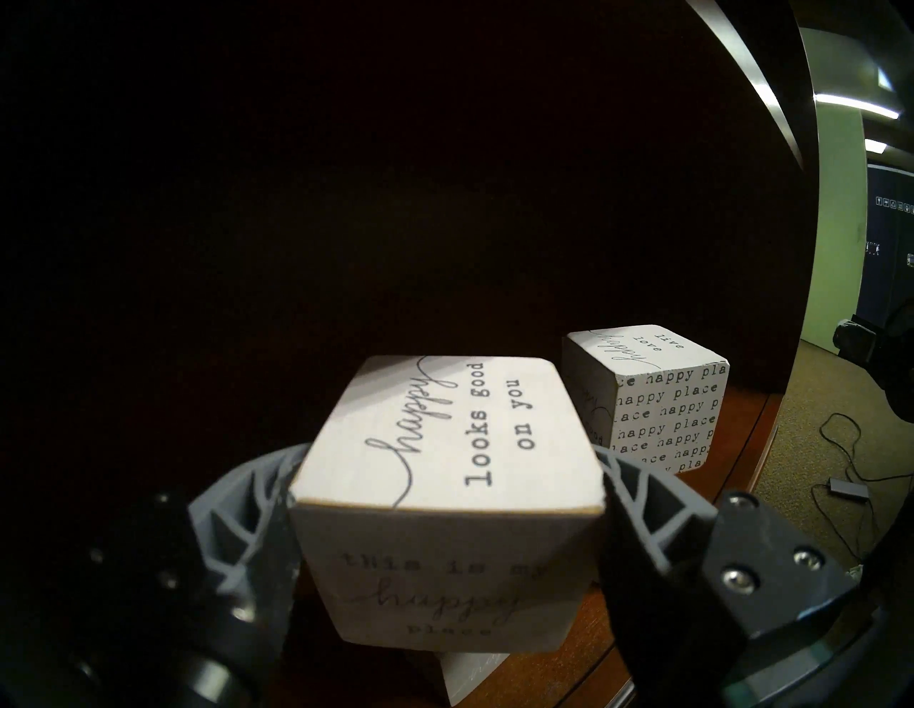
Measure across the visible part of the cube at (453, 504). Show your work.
Physical span ≈ 7.4 cm
Edges: (295, 502), (603, 506)
Span in the image = √((603 − 295)² + (506 − 502)²) = 308 px
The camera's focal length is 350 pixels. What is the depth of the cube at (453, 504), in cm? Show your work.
Depth = focal length × physical span ÷ span in the image = 350 × 7.4 ÷ 308 = 8.4 cm
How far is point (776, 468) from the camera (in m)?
1.34
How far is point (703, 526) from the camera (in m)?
0.07
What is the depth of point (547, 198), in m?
0.43
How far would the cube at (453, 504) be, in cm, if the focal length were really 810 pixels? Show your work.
Depth = focal length × physical span ÷ span in the image = 810 × 7.4 ÷ 308 = 19.5 cm
